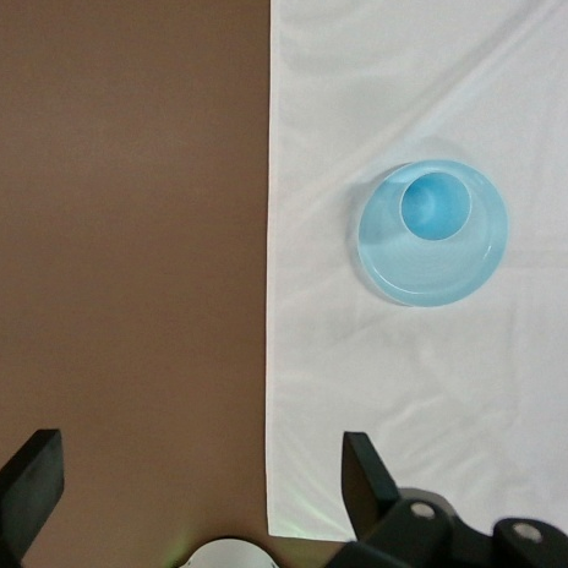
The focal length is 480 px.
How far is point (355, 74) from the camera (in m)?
0.570
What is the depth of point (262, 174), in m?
0.599
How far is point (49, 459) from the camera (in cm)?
14.2
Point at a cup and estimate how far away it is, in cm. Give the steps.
Location: (435, 208)
Edges: (358, 233), (507, 233)
Apparent size = 507 − 358 = 149 px
Physical size ≈ 18.4 cm
Distance from the camera = focal length × physical size / apparent size = 480 × 18.4 / 149 = 59.3 cm
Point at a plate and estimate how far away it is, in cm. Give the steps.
Location: (437, 272)
Edges: (358, 233), (507, 233)
Apparent size = 507 − 358 = 149 px
Physical size ≈ 18.4 cm
Distance from the camera = focal length × physical size / apparent size = 480 × 18.4 / 149 = 59.3 cm
